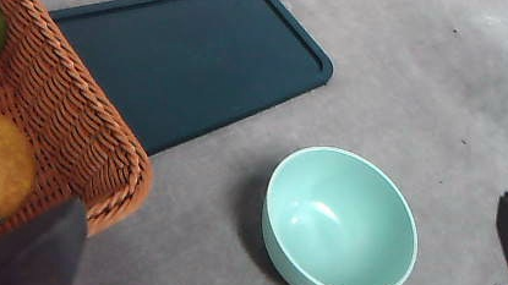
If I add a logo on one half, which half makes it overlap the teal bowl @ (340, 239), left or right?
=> Right
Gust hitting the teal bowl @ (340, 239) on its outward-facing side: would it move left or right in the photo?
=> Left
